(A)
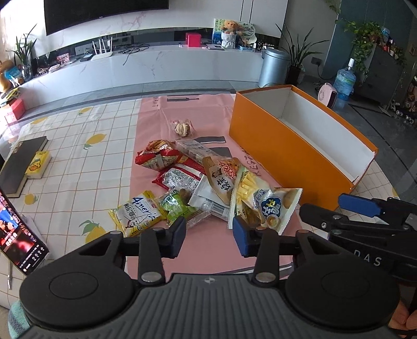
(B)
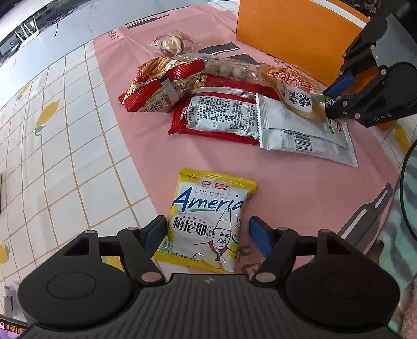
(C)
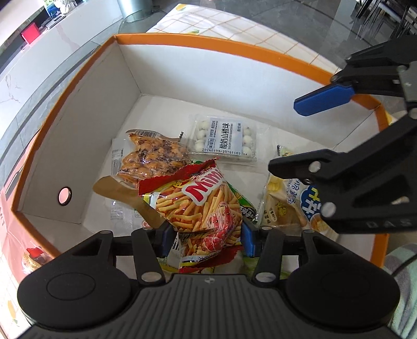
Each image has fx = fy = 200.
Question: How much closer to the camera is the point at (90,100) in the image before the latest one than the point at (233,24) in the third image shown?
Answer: 0.09 meters

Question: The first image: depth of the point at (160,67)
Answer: about 1.47 meters

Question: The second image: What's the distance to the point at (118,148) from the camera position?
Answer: about 0.19 meters

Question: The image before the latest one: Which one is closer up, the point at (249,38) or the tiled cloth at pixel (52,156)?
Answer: the tiled cloth at pixel (52,156)

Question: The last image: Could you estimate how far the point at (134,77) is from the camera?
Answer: about 0.23 meters

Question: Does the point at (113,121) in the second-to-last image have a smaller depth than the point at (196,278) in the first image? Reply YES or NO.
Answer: NO

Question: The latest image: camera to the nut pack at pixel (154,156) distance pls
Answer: about 0.18 meters

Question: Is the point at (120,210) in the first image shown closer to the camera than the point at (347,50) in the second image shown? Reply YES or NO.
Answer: NO

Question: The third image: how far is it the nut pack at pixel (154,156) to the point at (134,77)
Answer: about 0.13 meters

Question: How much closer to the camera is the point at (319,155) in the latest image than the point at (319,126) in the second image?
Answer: 0.09 meters

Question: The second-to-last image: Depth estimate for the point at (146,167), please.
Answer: about 0.18 meters

